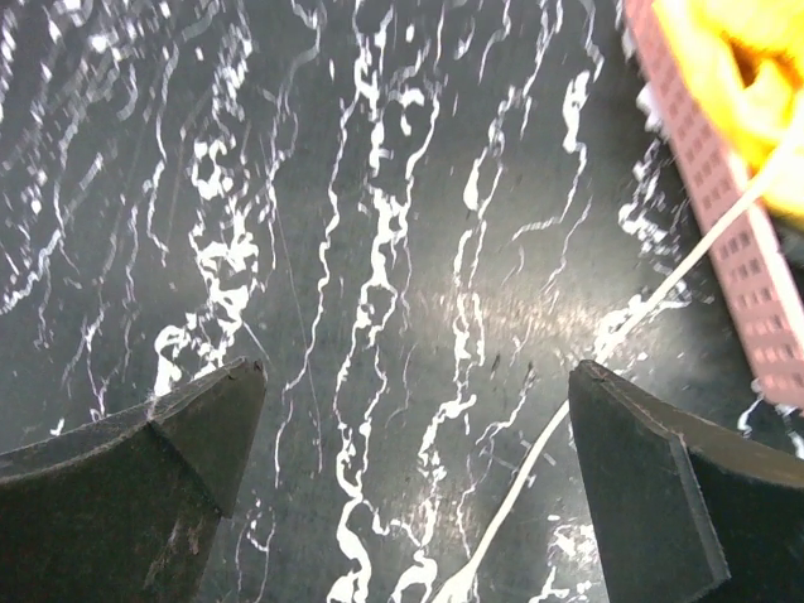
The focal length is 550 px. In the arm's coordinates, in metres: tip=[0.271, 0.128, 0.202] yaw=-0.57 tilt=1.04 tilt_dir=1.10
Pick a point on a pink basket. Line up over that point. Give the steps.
Pink basket: at (764, 303)
Spot straight below the gripper: (473, 383)
Error right in the image ≈ 0.152 m
Error up in the image ≈ 0.038 m
Image right, in the arm's axes = (cos(yaw), sin(yaw)) = (cos(-0.57), sin(-0.57)) = (0.842, -0.540)
Image up, in the arm's axes = (-sin(yaw), cos(yaw)) = (0.540, 0.842)
Move = error right × image right + error up × image up = 0.152 × (0.842, -0.540) + 0.038 × (0.540, 0.842) = (0.149, -0.050) m
New position = tip + move = (0.271, 0.128) + (0.149, -0.050) = (0.420, 0.078) m
Distance to move = √(0.149² + (-0.050)²) = 0.157 m
Lined up before the move (within 0.02 m)? 0.157 ≥ 0.02, so no
